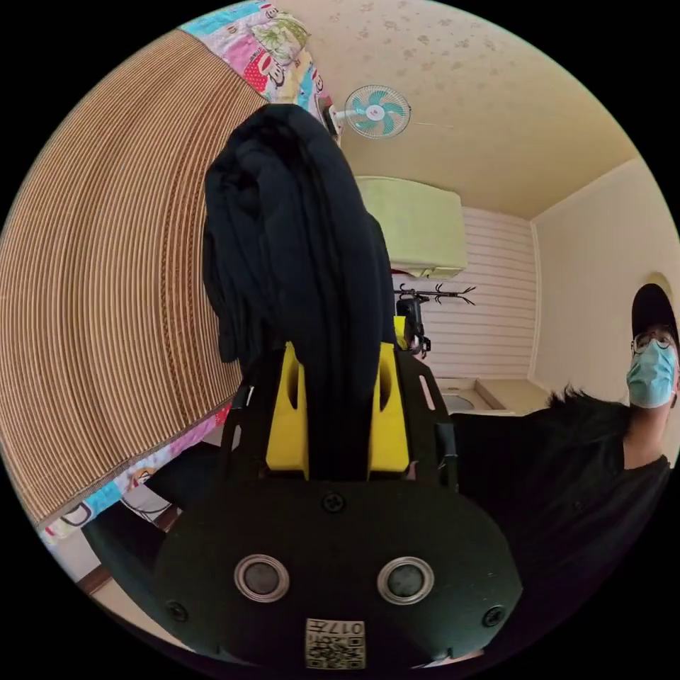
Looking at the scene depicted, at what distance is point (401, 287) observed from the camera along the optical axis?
2.171 meters
